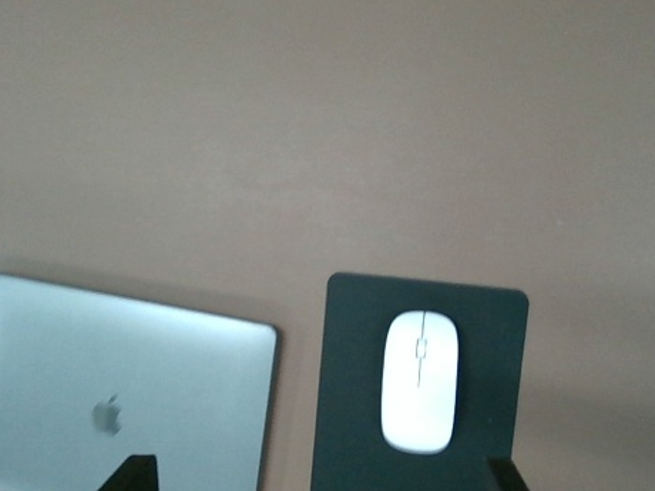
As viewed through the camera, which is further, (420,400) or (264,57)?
(264,57)

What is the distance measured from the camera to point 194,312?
1.592ft

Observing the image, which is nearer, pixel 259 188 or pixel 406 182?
pixel 406 182

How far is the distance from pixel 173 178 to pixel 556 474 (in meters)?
0.407

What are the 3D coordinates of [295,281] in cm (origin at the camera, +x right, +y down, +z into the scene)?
(-2.7, 3.1, 47.1)

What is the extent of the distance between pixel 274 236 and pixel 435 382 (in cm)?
18.0

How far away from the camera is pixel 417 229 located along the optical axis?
446mm

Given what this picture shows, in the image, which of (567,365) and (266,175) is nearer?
(567,365)

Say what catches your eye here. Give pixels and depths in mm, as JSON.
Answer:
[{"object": "mouse", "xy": [420, 380], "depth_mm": 425}]

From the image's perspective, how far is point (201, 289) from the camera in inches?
19.34

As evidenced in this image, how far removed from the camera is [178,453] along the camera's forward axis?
0.486 m

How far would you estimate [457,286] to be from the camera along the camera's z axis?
0.438 meters

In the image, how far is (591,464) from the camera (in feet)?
1.354

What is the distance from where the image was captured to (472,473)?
1.424 ft

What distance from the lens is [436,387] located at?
0.423 meters

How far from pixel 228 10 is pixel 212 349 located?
291 millimetres

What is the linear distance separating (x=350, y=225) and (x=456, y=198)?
0.088m

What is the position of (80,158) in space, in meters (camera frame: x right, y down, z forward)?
(-0.226, -0.079, 0.520)
